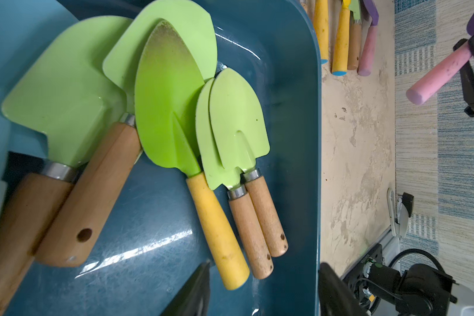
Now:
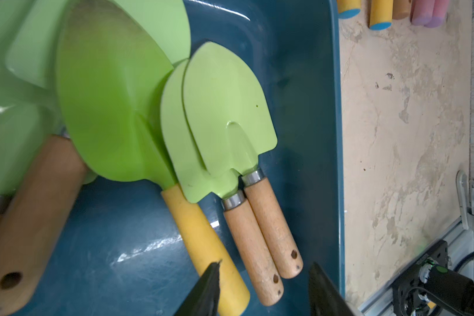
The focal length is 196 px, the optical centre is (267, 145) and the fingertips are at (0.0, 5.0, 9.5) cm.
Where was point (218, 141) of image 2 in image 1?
[230, 143]
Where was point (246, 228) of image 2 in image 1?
[248, 213]
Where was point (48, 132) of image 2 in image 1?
[109, 121]
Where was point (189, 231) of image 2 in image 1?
[208, 211]
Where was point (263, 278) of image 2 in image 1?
[260, 255]
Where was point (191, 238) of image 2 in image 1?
[209, 218]
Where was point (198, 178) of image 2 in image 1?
[215, 171]
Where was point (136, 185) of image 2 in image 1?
[168, 172]
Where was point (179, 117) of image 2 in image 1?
[206, 121]
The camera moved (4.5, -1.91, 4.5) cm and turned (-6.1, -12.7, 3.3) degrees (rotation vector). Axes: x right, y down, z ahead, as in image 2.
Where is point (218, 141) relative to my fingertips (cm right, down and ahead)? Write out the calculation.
Same point in image 1: (230, 143)
Lens distortion: small
With the camera's turn undone = (230, 143) rotated by (6.1, 12.7, -3.3) degrees = (273, 123)
Parallax in x = 273 − 218 = 55 px
Pixels from centre = 273 − 267 = 6 px
Depth = (focal length × move right − pixels from centre × move ahead) ÷ parallax = (196 × 4.5 − 6 × 4.5) ÷ 55 = (882 − 27) ÷ 55 = 855 ÷ 55 = 15.5 cm
Right of the camera = (x − centre x) × depth ÷ focal length = (218 − 267) × 15.5 ÷ 196 = -3.9 cm
Down from the camera = (y − centre y) × depth ÷ focal length = (141 − 145) × 15.5 ÷ 196 = -0.3 cm
From the fingertips = (right, down, depth) − fingertips = (-3.9, -0.3, 15.5) − (0.0, 5.0, 9.5) = (-3.9, -5.3, 6.0) cm
Between the fingers? no
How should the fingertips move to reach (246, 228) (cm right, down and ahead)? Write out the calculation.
Same point in image 1: (248, 213)
Lens distortion: small
With the camera's turn undone = (248, 213) rotated by (6.1, 12.7, -3.3) degrees = (295, 190)
Parallax in x = 295 − 246 = 49 px
Pixels from centre = 295 − 267 = 28 px
Depth = (focal length × move right − pixels from centre × move ahead) ÷ parallax = (196 × 4.5 − 28 × 4.5) ÷ 49 = (882 − 126) ÷ 49 = 756 ÷ 49 = 15.4 cm
Right of the camera ≈ -1.7 cm
Down from the camera ≈ 6.1 cm
From the fingertips = (right, down, depth) − fingertips = (-1.7, 6.1, 15.4) − (0.0, 5.0, 9.5) = (-1.7, 1.1, 5.9) cm
Between the fingers? no
